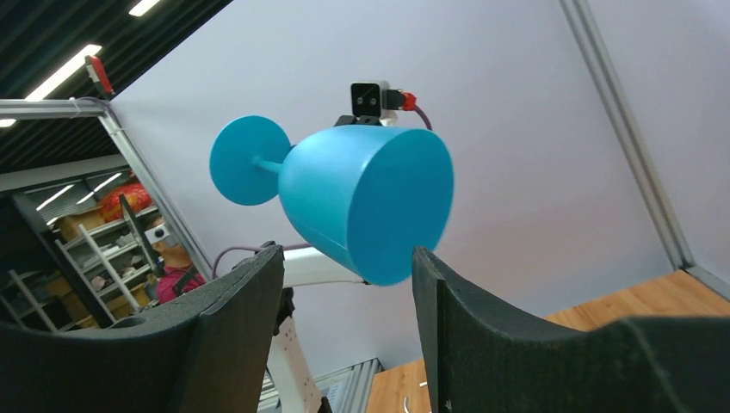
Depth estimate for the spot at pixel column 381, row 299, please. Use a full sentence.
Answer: In this image, the depth of the spot at pixel column 381, row 299 is roughly 37.0 inches.
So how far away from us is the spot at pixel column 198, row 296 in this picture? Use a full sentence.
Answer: The distance between the camera and the spot at pixel column 198, row 296 comes out to 3.6 inches.
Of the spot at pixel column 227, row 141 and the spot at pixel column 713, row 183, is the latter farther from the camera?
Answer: Yes.
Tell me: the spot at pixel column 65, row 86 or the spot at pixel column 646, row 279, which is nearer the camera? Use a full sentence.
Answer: Between the spot at pixel column 65, row 86 and the spot at pixel column 646, row 279, the one closer to the camera is the spot at pixel column 646, row 279.
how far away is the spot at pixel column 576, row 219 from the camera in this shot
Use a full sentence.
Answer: From the viewpoint of this photo, the spot at pixel column 576, row 219 is 31.2 inches away.
